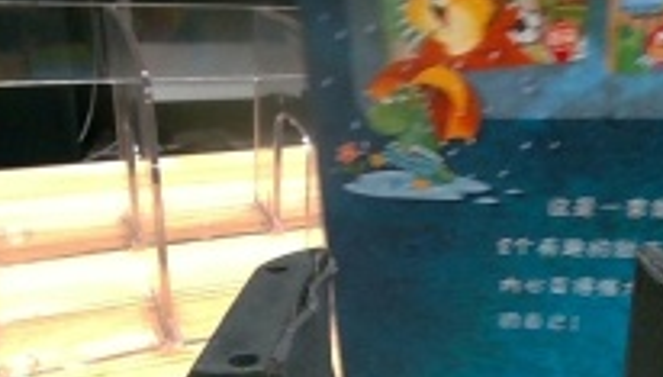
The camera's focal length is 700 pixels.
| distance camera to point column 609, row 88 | 142 millimeters |
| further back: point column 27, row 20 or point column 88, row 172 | Point column 88, row 172 |
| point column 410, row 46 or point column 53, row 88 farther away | Point column 53, row 88 |
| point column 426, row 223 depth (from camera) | 163 millimeters |
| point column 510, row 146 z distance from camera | 152 millimeters |
